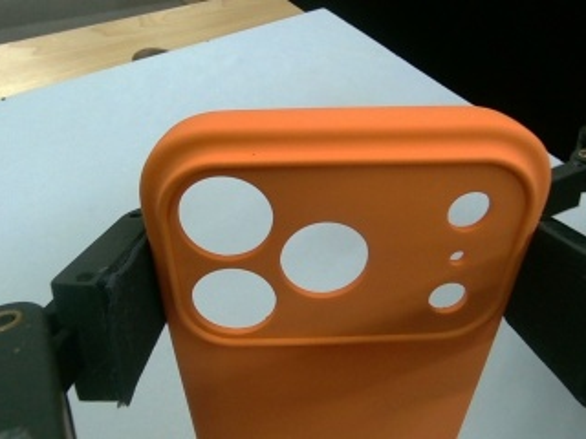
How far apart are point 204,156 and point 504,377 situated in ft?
0.892

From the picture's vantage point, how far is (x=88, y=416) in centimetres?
19.1

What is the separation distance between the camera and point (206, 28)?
47.2 cm

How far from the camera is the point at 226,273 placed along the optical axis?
255 mm

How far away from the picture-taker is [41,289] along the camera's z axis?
222mm

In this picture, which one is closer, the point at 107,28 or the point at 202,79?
the point at 202,79

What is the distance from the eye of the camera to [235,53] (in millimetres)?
413

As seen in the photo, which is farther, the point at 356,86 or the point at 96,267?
the point at 356,86

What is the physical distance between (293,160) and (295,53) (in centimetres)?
41.8

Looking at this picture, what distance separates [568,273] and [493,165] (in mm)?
24

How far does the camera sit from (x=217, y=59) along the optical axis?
1.309ft

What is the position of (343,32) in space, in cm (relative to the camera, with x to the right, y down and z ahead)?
(6.3, -23.5, 49.7)

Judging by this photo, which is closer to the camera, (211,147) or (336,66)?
(211,147)

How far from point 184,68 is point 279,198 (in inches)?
14.15

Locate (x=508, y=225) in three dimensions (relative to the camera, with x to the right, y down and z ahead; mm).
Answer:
(36, 1, 67)

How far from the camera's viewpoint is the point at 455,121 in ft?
0.198

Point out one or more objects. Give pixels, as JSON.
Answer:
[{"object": "phone case", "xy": [341, 275]}]

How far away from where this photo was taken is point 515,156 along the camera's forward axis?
6.1cm
